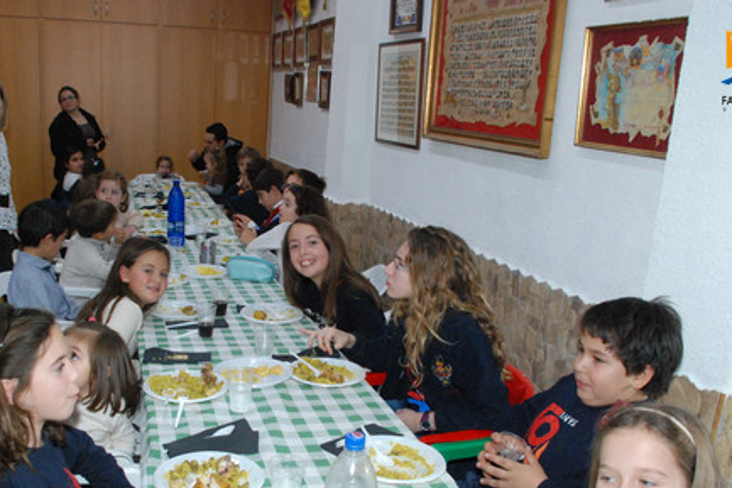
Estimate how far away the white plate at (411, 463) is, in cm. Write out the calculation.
Opposite edges: (370, 460), (444, 460)
True size ~ 21.3 cm
Size in pixels = 444 - 370 = 74 px
Focal length ~ 690 px
Distance from the camera = focal length * true size / size in pixels = 690 * 21.3 / 74 = 198.6 cm
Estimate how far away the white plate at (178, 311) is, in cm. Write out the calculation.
Opposite edges: (151, 311), (199, 311)
True size ~ 23.2 cm
Size in pixels = 199 - 151 = 48 px
Distance from the camera = focal length * true size / size in pixels = 690 * 23.2 / 48 = 333.5 cm
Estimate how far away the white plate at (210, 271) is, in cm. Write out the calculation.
Opposite edges: (192, 271), (225, 272)
True size ~ 19.9 cm
Size in pixels = sqrt((225 - 192)**2 + (272 - 271)**2) = 33 px
Distance from the camera = focal length * true size / size in pixels = 690 * 19.9 / 33 = 416.1 cm
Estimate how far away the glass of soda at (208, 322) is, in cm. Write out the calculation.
Opposite edges: (209, 303), (205, 338)
True size ~ 15.3 cm
Size in pixels = sqrt((209 - 205)**2 + (338 - 303)**2) = 35 px
Distance from the camera = focal length * true size / size in pixels = 690 * 15.3 / 35 = 301.6 cm
